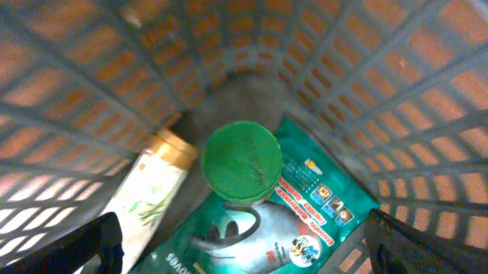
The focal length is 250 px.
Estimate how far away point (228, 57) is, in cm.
24.7
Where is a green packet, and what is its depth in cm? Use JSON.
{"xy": [313, 202], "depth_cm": 26.4}
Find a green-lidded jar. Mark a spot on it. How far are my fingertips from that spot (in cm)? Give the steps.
Where the fingertips would meet: at (242, 225), depth ≈ 9.5 cm
Green-lidded jar: at (242, 161), depth ≈ 20.2 cm
Ahead = object depth - fingertip depth = 20.2 - 9.5 = 10.7 cm
Right of the fingertips ≈ -0.1 cm
Down from the fingertips ≈ -1.4 cm
Straight-line distance = √(ahead² + right² + down²) = √(10.7² + (-0.1)² + (-1.4)²) = 10.8 cm
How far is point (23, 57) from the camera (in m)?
0.11
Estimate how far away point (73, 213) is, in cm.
25.5
